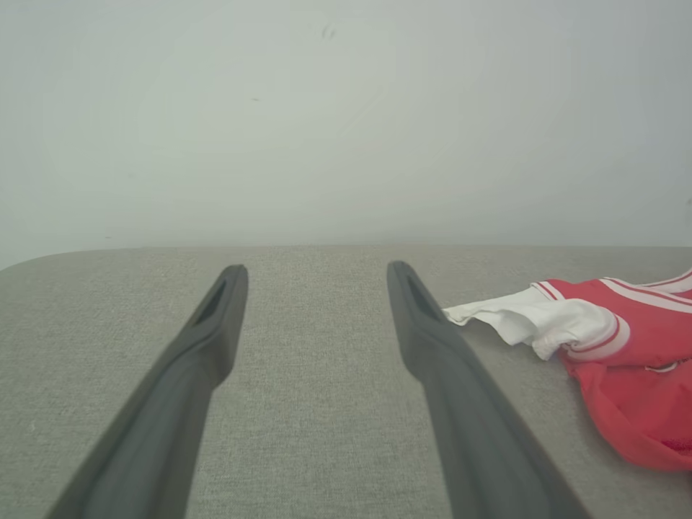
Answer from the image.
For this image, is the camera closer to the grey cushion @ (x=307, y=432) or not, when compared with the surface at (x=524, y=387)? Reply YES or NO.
YES
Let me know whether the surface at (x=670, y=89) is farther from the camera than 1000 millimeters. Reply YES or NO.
NO
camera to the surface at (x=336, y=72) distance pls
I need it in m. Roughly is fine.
Close to 0.51 meters.
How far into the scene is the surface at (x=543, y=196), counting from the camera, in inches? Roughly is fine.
About 25 inches.
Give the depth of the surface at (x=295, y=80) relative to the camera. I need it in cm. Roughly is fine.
50 centimeters, roughly.
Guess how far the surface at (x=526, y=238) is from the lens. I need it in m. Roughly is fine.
I'd estimate 0.69 meters.
